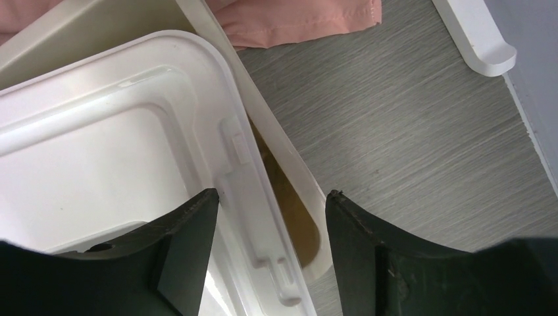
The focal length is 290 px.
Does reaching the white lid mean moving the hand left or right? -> Relative to the gripper, the white lid is on the left.
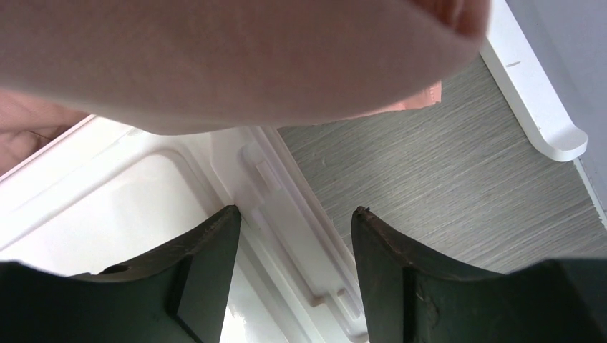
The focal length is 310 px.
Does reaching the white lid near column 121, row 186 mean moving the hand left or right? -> Relative to the gripper, the white lid near column 121, row 186 is on the left.
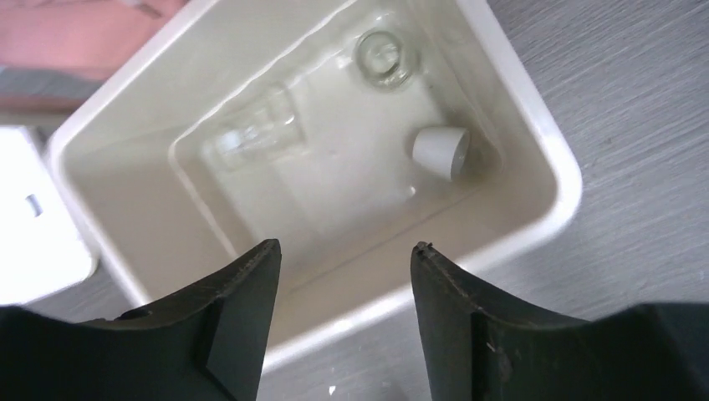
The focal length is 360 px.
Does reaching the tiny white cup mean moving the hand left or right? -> Relative to the gripper, the tiny white cup is on the right.
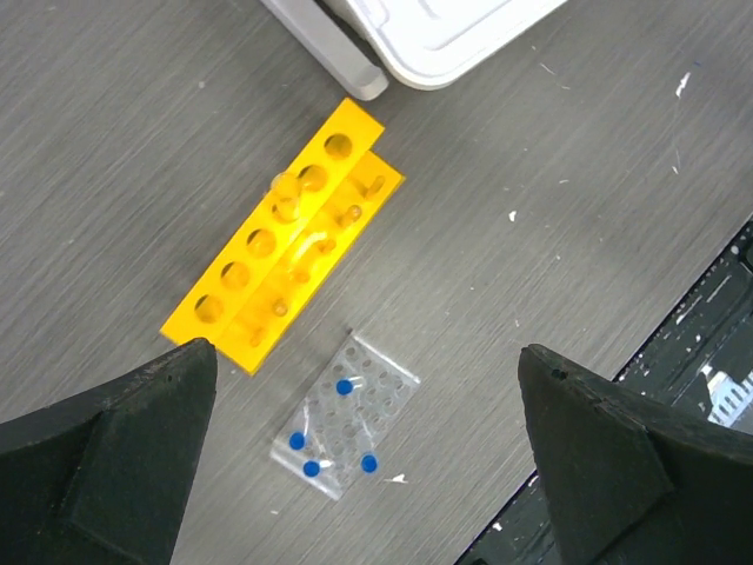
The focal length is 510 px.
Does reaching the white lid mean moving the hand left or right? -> Relative to the gripper, the white lid is on the right.
